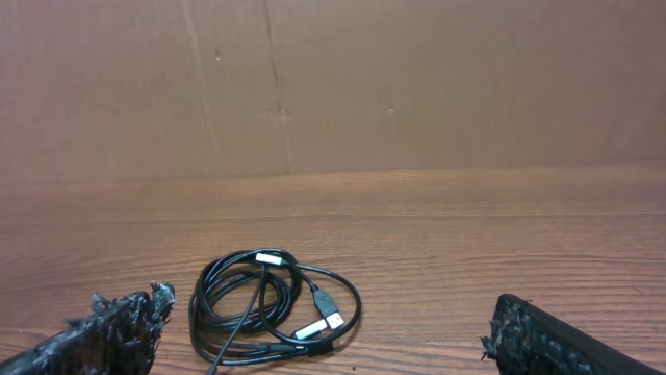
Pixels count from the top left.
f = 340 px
Q: Is pixel (442, 194) more than 30 centimetres from where the picture was taken? True or false?
A: True
Q: Is the cardboard wall at (333, 84) at a shallower depth than the silver plugs at (311, 332)? True or false?
A: False
Q: Which is closest to the camera between pixel (188, 327) and pixel (659, 119)?
A: pixel (188, 327)
Q: Find the distance between pixel (297, 108) and the camera.
A: Somewhere near 60 centimetres.
